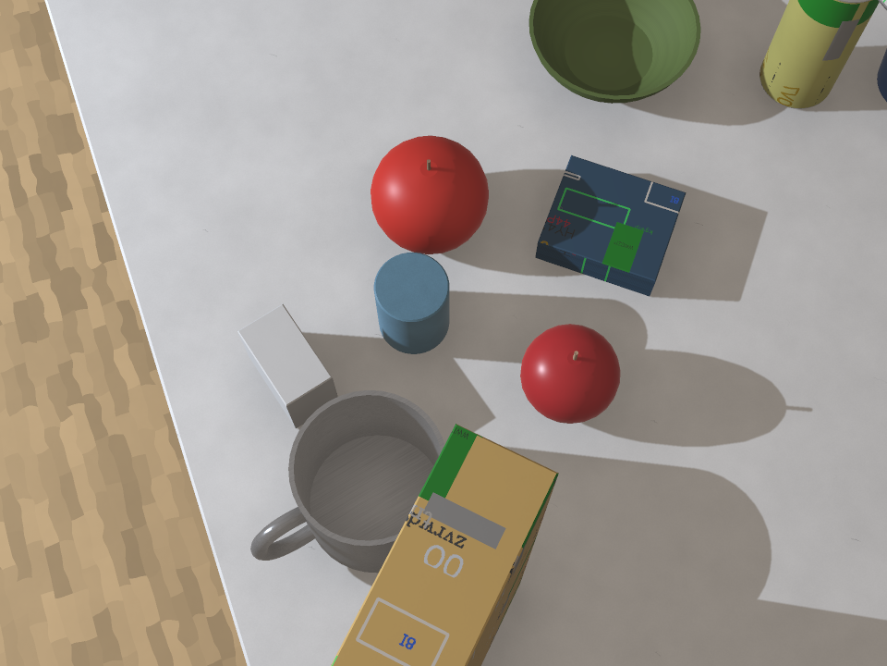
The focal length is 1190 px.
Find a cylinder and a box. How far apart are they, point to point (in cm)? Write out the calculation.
Cylinder: pixel (412, 302), depth ~ 75.1 cm
Box: pixel (610, 225), depth ~ 80.7 cm
Offset in the image plane ~ 14.3 cm
Depth offset = 80.7 - 75.1 = 5.6 cm
Total distance = sqrt(offset in the image plane**2 + depth offset**2) = sqrt(14.3**2 + 5.6**2) = 15.4 cm
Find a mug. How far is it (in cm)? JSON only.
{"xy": [355, 478], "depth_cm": 76.9}
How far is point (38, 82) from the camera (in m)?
1.699
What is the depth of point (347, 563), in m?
0.739
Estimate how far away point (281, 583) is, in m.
0.750
